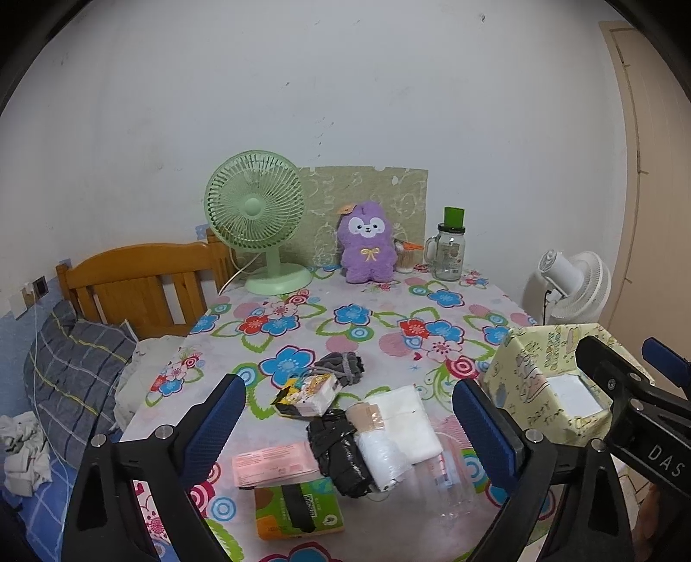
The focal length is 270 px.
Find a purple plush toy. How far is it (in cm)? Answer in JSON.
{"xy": [367, 244], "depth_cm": 62.5}
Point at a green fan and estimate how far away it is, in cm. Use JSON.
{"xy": [255, 216], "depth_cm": 47.2}
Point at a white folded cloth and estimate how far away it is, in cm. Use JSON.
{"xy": [408, 417], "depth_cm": 24.5}
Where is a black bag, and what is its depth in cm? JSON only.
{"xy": [339, 449], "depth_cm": 22.1}
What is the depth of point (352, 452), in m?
0.217
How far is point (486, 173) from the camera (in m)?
0.659
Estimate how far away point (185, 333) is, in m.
0.796
